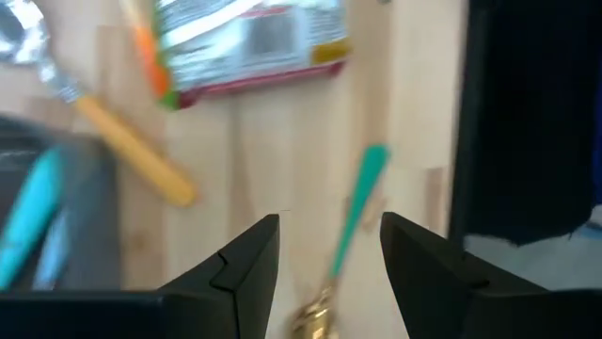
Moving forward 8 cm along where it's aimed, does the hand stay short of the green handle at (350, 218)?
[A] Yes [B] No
A
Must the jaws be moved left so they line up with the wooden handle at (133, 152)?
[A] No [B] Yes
B
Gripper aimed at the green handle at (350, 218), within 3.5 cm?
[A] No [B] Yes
A
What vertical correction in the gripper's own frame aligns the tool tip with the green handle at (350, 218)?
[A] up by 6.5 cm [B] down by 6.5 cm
B
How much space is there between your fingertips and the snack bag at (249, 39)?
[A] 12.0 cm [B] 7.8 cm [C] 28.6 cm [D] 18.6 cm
A
